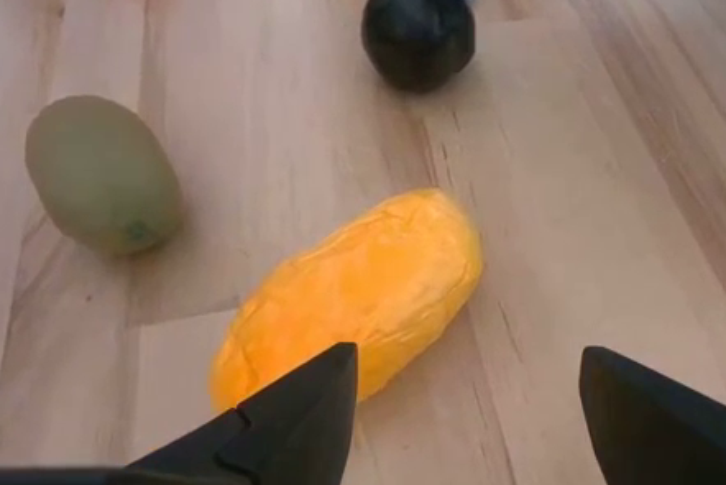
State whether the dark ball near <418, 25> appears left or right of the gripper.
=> Left.
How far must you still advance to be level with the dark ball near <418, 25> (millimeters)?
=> 178 millimeters.
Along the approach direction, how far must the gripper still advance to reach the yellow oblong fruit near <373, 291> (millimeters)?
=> 62 millimeters.
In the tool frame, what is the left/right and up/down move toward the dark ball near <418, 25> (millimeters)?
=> 17 millimeters left, 77 millimeters up.
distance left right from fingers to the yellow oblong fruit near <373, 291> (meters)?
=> 0.029 meters left.
